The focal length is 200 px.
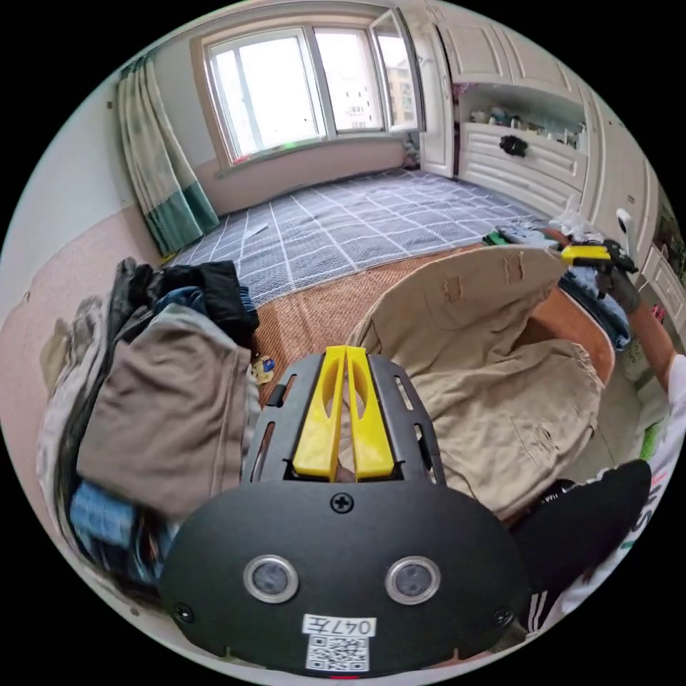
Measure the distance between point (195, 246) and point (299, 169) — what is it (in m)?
2.03

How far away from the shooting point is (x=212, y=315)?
1.900 ft

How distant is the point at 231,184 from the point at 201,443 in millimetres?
3687

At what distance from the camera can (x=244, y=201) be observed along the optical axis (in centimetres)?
254.7

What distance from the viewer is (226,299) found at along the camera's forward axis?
0.65m

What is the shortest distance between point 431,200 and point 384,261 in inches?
61.74

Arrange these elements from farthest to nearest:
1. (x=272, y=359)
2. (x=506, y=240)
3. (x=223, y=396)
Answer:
(x=506, y=240) > (x=272, y=359) > (x=223, y=396)

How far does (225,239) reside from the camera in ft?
6.37

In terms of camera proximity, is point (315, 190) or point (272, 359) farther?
point (315, 190)

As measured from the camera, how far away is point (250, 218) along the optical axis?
2.25 meters

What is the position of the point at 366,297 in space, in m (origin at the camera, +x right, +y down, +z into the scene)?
(0.103, -0.252, 0.967)

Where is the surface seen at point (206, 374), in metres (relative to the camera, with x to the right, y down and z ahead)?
(-0.288, 0.053, 0.360)

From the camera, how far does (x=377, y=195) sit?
6.782ft

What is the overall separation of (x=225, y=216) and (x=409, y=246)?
3.20 meters

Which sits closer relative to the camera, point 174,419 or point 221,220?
point 174,419

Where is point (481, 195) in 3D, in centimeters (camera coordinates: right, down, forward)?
(186.7, -209.4, 187.6)

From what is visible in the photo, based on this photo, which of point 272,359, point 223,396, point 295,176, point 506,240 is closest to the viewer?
point 223,396

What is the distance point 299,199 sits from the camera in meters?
2.37

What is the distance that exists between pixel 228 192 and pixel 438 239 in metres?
3.21

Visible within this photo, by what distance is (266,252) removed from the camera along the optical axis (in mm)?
1436

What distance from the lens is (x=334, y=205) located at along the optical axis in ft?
6.46

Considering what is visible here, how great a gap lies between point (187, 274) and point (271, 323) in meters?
0.45

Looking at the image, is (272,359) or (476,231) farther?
(476,231)
